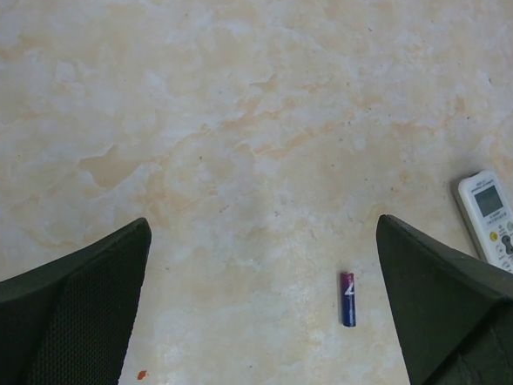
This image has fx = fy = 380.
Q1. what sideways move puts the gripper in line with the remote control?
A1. 21.2 cm right

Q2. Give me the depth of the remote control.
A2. approx. 35.5 cm

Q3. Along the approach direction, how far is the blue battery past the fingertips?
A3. approx. 5.8 cm

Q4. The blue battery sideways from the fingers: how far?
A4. 6.9 cm right

